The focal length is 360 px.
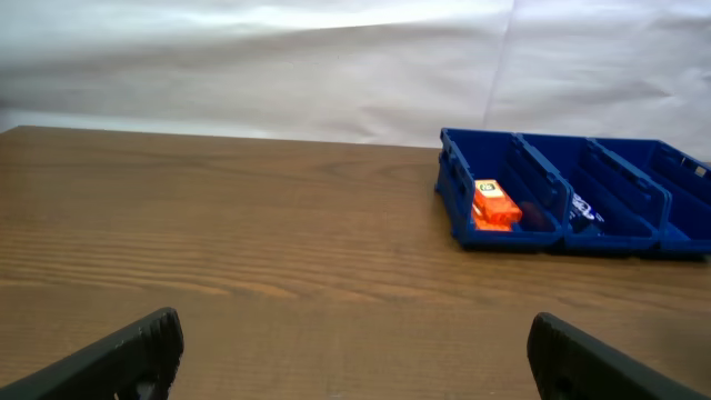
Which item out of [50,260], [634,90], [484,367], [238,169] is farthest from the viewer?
[634,90]

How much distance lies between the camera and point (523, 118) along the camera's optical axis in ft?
1.919

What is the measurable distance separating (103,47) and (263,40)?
0.250m

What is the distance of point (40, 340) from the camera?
10.72 inches

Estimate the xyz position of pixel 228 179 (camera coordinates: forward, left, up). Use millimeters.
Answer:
(494, 164, 30)

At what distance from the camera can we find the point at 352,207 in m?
0.452

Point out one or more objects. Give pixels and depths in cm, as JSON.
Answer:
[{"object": "orange candy", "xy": [496, 208], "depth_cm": 38.5}, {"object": "blue tray", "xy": [461, 190], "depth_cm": 39.6}]

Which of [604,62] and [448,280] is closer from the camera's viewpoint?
[448,280]

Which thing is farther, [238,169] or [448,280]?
[238,169]

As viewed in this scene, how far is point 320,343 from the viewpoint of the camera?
283 mm

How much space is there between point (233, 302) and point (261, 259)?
59 millimetres

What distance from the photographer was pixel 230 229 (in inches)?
15.79

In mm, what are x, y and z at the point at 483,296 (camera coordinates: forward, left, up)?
(334, -127, -89)

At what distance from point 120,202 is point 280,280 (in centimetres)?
24.2

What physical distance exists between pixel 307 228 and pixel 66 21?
1.621 feet

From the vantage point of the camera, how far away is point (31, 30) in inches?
21.29

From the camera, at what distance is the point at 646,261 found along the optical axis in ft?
1.279

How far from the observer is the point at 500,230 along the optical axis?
0.368m
